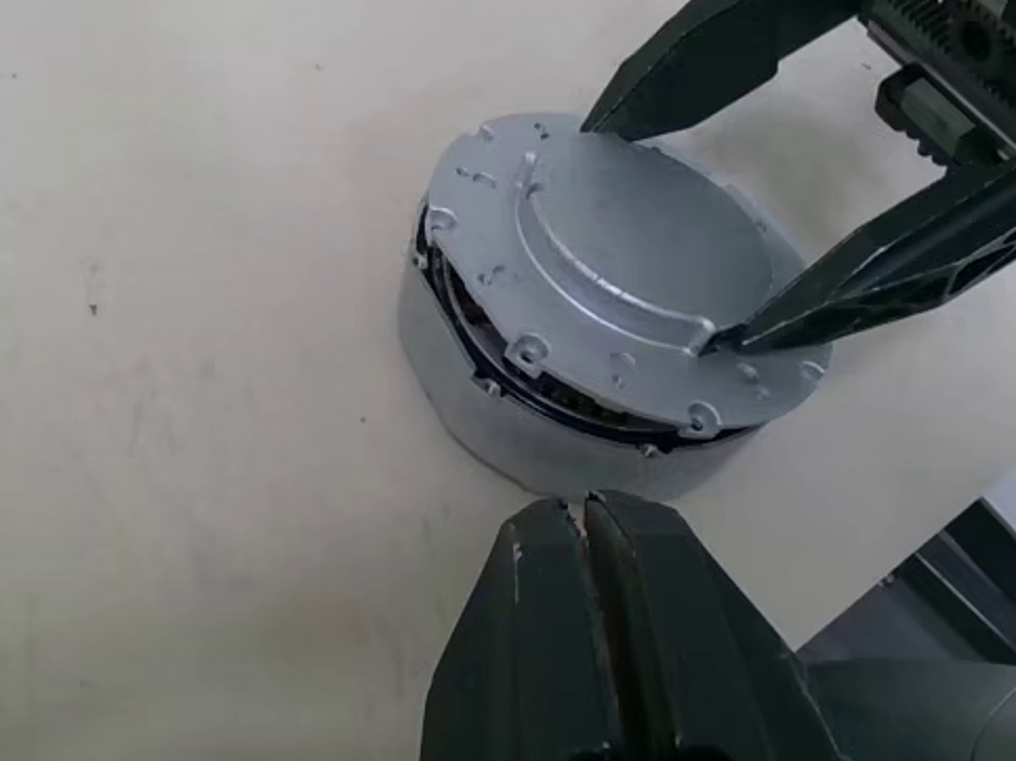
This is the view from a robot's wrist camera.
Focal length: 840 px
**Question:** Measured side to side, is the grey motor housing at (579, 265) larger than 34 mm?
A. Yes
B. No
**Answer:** A

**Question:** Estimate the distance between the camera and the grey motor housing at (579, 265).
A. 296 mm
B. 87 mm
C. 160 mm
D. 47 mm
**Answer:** C

